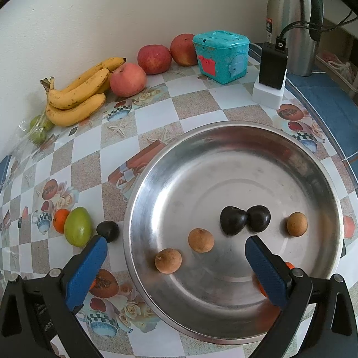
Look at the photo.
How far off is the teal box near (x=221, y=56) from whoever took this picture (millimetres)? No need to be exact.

210 millimetres

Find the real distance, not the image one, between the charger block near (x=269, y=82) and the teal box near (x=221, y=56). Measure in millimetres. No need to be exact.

84 millimetres

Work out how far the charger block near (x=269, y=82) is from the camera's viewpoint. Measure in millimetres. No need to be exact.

198 millimetres

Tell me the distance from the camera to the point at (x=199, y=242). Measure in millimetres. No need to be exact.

151 millimetres

